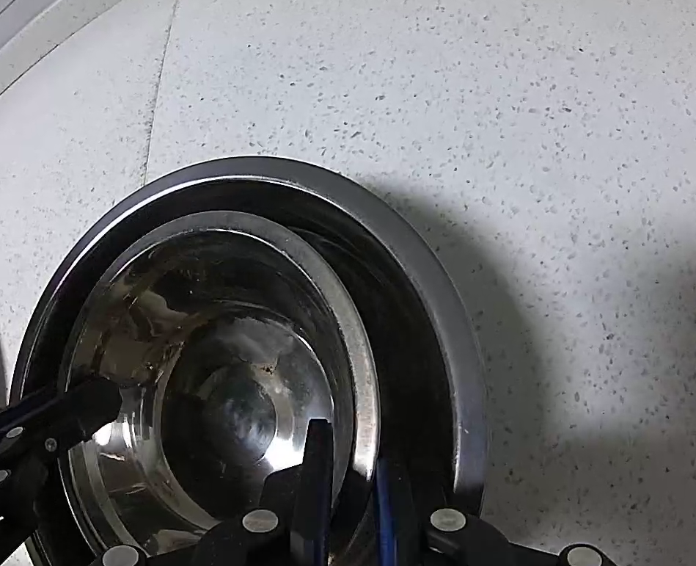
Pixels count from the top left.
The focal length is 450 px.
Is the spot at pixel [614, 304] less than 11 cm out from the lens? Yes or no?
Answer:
no
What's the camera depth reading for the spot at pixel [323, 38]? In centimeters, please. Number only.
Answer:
23.2
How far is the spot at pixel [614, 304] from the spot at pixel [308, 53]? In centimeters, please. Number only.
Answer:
19.9
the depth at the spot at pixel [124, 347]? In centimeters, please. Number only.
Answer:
15.4
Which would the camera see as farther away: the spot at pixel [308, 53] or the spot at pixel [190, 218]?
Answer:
spot at pixel [308, 53]
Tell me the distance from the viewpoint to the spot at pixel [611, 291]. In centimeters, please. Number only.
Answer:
14.3
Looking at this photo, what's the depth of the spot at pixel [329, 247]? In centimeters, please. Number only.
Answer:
13.3
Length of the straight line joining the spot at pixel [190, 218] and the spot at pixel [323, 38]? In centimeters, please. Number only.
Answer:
15.6
